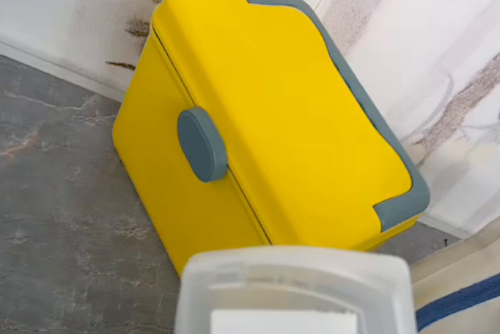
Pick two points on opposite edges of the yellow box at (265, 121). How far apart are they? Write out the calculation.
True size ≈ 19.2 cm
Edges: (138, 192), (352, 73)
Size in the image = √((352 - 138)² + (192 - 73)²) = 245 px
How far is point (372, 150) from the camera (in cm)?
36.6
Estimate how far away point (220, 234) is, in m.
0.337
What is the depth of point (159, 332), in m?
0.368
